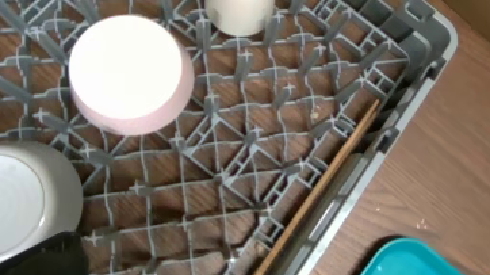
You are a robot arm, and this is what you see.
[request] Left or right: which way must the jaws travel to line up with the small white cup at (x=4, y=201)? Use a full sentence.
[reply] To grasp the small white cup at (x=4, y=201), the jaws have to slide left.
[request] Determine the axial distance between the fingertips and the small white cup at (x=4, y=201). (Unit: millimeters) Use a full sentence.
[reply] The gripper's remaining advance to be level with the small white cup at (x=4, y=201) is 209 mm.
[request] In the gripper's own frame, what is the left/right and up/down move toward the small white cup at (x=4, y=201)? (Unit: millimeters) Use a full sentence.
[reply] In gripper coordinates, pointing the fingers straight at the small white cup at (x=4, y=201) calls for a shift of 237 mm to the left and 155 mm down.
